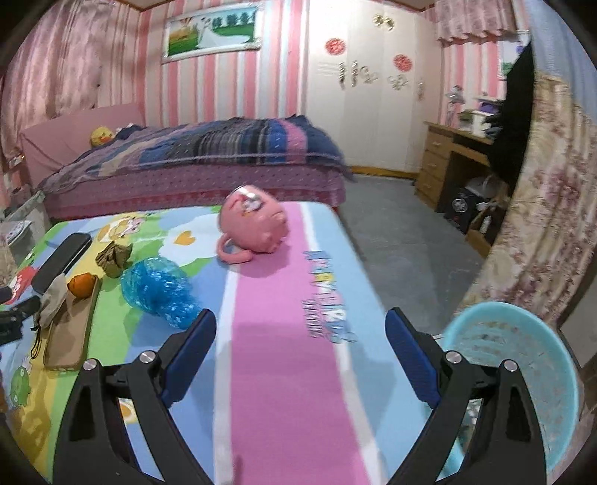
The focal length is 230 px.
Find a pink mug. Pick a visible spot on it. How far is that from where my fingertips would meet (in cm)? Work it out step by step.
Where the fingertips would meet: at (301, 308), depth ≈ 12.9 cm
Pink mug: at (252, 219), depth ≈ 27.0 cm
Forward = object depth - fingertip depth = 27.0 - 12.9 = 14.1 cm
Right of the fingertips ≈ -5.7 cm
Down from the fingertips ≈ -6.6 cm
Distance = √(forward² + right² + down²) = √(14.1² + (-5.7)² + (-6.6)²) = 16.6 cm
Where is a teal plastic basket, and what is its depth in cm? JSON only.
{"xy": [484, 324], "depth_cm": 21.4}
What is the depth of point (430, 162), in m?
1.732
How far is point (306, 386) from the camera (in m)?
0.161
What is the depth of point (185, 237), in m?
0.327
